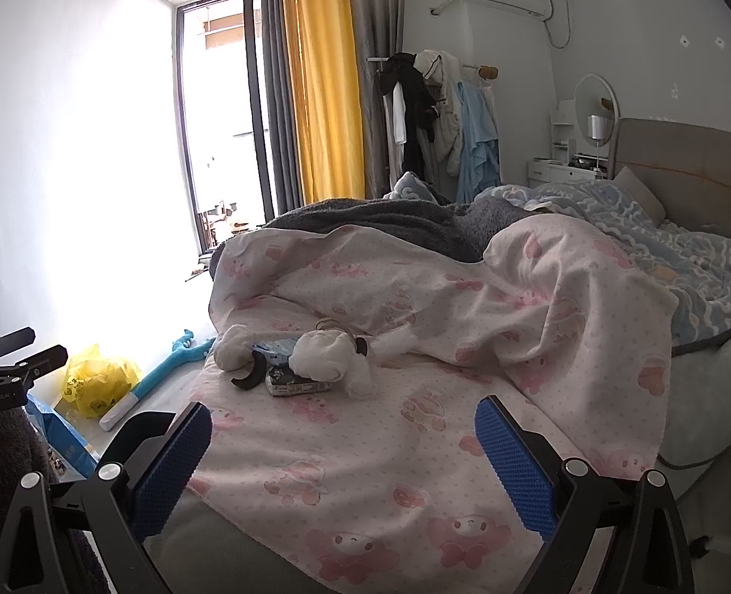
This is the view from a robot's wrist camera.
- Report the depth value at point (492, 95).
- 1.774 m
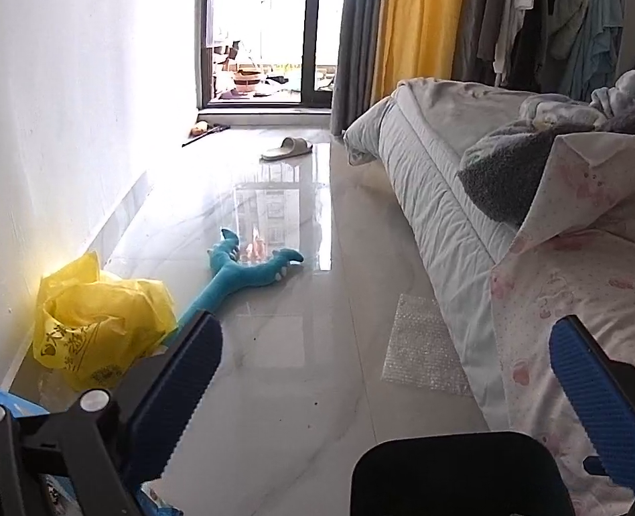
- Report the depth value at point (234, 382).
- 0.804 m
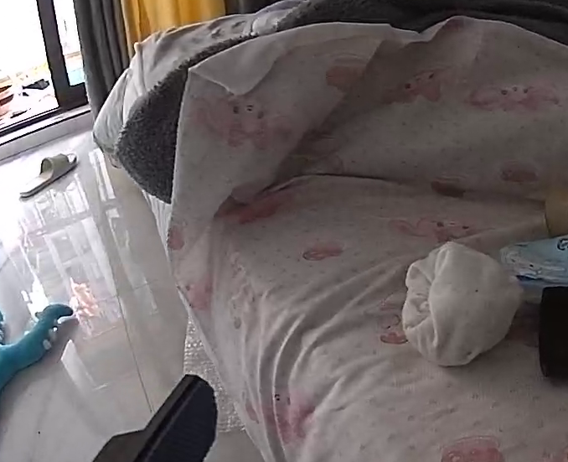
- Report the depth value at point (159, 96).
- 0.421 m
